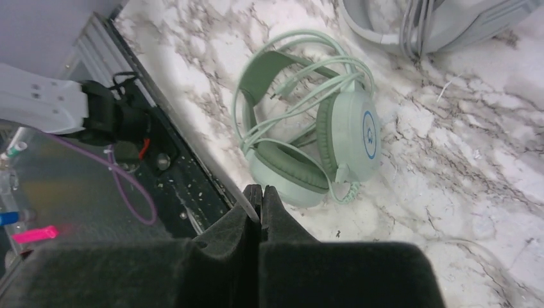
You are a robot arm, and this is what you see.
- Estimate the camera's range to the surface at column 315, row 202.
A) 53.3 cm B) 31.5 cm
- B)
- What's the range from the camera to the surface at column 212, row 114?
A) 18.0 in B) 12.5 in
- A)
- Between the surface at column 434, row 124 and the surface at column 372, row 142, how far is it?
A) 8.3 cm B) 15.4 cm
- A)
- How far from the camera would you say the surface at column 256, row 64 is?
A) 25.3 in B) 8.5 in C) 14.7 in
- C)
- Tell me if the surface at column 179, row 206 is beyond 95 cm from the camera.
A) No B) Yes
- A)
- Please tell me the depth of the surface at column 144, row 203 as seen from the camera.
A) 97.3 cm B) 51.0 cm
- B)
